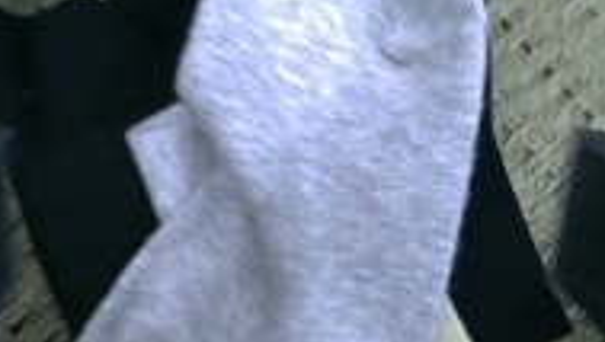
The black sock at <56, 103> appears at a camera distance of 178 mm.
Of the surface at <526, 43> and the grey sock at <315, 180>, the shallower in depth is the grey sock at <315, 180>.
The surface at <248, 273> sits 170 mm from the camera.
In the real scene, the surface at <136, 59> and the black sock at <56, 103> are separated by 25 mm, point to point.
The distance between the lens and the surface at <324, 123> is 162 mm.
